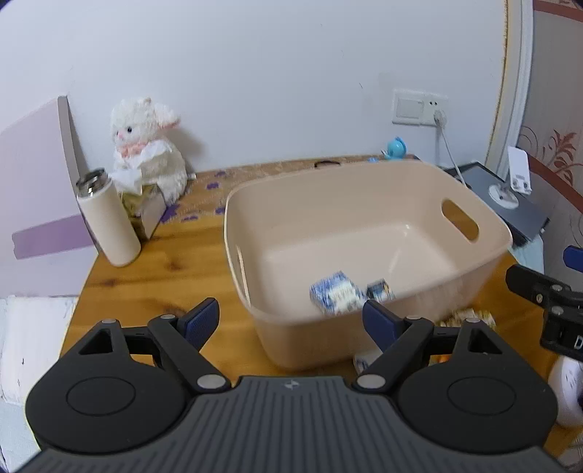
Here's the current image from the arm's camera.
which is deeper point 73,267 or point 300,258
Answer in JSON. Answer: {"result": "point 73,267"}
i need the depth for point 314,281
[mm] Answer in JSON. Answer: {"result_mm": 349}
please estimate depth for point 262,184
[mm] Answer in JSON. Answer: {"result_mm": 321}
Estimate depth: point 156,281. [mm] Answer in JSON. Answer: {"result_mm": 357}
